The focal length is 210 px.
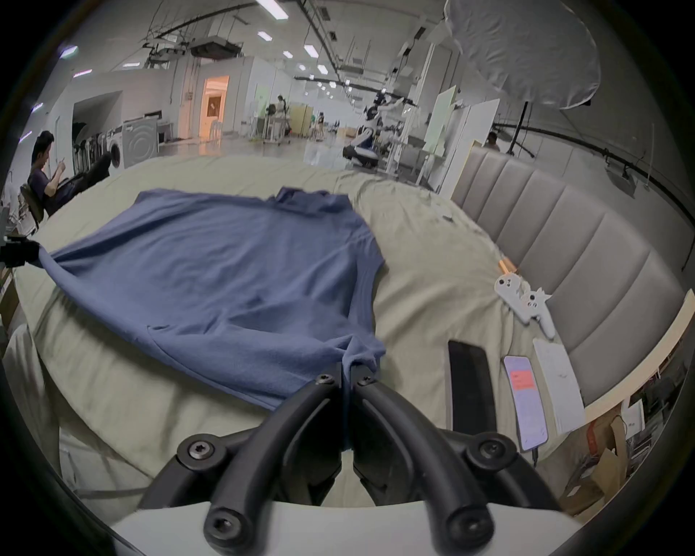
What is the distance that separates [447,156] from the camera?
9.439 feet

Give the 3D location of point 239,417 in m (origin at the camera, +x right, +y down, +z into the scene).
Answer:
(-0.099, 0.127, 0.142)

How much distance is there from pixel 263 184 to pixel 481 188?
865 millimetres

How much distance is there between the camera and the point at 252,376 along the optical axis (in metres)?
0.15

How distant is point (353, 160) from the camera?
3491 millimetres

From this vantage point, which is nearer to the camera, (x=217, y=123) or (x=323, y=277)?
(x=323, y=277)

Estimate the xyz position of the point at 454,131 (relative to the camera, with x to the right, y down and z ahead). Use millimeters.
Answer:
(1856, -2561, 2657)

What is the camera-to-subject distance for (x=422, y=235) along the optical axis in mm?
509

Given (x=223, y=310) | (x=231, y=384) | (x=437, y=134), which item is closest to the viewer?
(x=231, y=384)

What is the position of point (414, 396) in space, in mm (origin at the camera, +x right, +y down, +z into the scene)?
(74, 131, 196)

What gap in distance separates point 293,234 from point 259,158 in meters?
0.76

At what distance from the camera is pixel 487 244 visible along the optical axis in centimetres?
60.6

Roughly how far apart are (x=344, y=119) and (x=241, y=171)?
675.0 centimetres

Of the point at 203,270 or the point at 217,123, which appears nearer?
the point at 203,270

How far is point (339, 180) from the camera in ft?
2.42

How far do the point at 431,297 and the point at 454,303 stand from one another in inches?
1.93

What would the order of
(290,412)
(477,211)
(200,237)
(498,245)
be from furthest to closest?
(477,211)
(498,245)
(200,237)
(290,412)

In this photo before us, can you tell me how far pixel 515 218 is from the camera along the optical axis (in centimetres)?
53.2

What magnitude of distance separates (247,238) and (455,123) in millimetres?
4060

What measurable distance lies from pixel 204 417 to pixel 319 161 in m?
4.05

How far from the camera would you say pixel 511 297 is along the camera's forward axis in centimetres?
36.6

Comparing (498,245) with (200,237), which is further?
(498,245)

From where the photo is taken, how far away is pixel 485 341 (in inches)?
10.90
